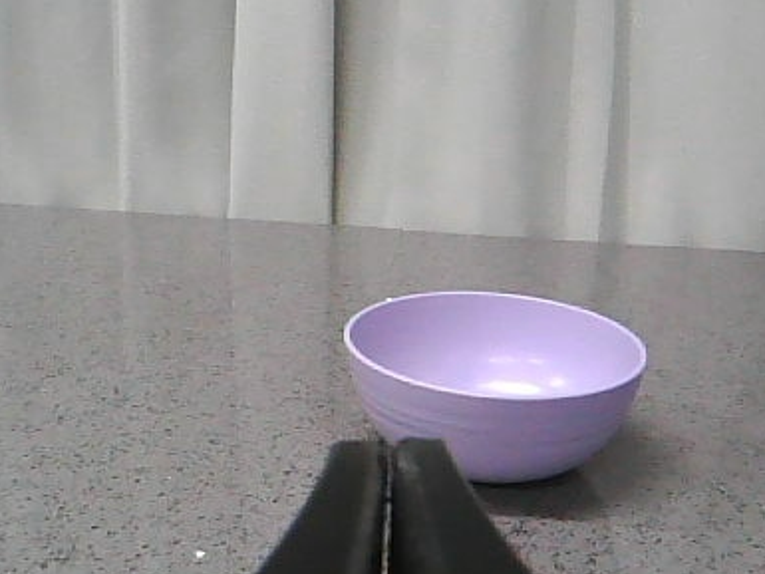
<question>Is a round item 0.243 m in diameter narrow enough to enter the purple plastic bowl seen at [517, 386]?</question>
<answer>no</answer>
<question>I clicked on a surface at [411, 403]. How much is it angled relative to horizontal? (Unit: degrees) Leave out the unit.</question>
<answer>72</answer>
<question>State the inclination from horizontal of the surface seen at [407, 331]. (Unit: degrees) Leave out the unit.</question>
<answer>65</answer>
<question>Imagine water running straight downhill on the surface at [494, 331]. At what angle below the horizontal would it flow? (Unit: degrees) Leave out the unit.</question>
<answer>70</answer>
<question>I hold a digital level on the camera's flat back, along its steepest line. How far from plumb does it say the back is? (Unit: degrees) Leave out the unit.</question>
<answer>17</answer>
